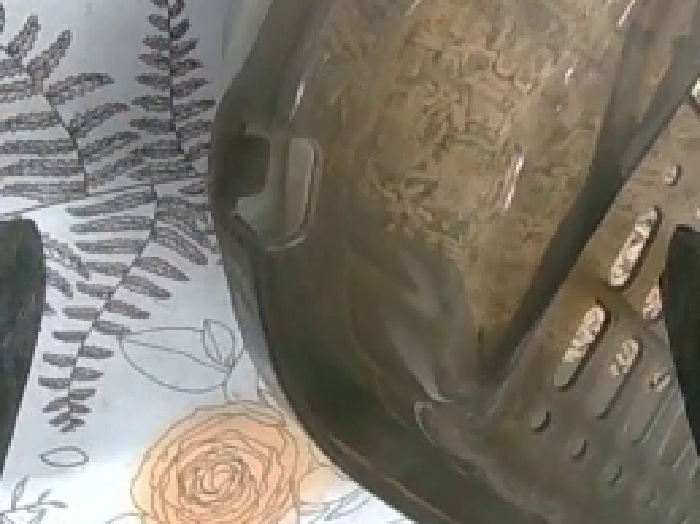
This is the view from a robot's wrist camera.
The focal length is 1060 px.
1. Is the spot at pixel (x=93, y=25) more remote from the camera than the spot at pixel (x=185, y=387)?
Nope
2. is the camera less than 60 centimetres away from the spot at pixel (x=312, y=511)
Yep
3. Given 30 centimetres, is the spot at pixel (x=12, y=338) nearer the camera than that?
Yep
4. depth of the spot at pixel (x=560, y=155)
12.7 centimetres
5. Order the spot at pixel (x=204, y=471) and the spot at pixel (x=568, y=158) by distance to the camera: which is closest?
The spot at pixel (x=568, y=158)
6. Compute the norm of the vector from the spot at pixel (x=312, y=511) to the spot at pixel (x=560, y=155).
14.7 centimetres
